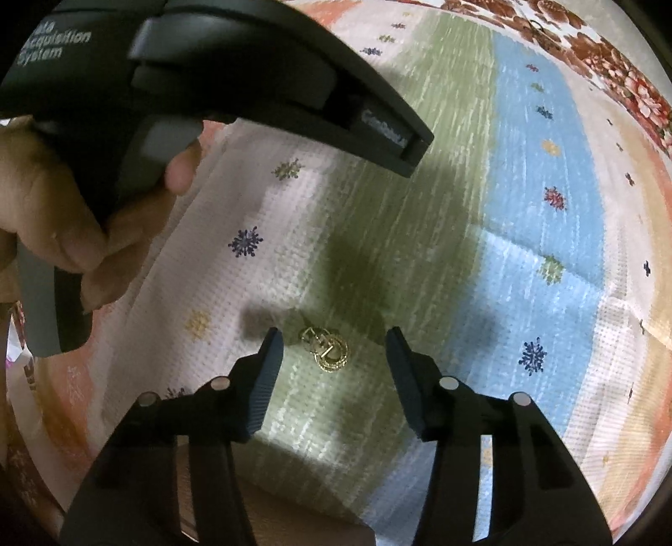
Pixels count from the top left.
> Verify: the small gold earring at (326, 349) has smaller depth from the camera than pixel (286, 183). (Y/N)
Y
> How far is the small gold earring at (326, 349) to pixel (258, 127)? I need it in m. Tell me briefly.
About 0.179 m.
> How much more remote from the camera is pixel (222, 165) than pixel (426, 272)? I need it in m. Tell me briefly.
0.040 m more distance.
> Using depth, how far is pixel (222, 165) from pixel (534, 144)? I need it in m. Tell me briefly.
It comes to 0.260 m.
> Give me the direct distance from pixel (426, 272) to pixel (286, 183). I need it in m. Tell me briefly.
They're about 0.104 m apart.
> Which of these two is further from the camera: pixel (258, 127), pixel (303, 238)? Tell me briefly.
It would be pixel (258, 127).
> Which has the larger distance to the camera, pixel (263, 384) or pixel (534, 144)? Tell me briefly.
Probably pixel (534, 144).
